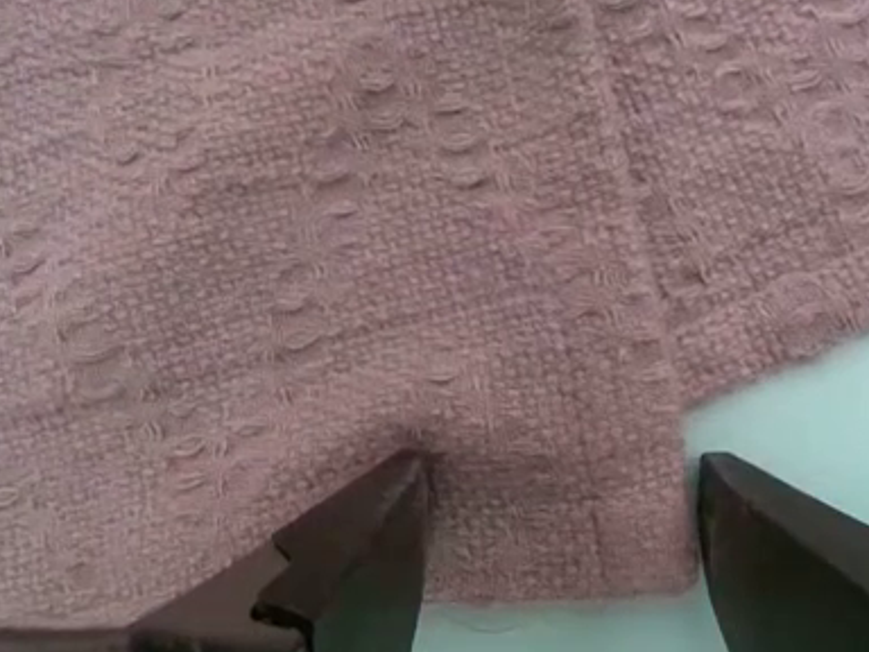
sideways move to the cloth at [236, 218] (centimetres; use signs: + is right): -5.1
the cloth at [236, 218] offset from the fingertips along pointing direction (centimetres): 2.1
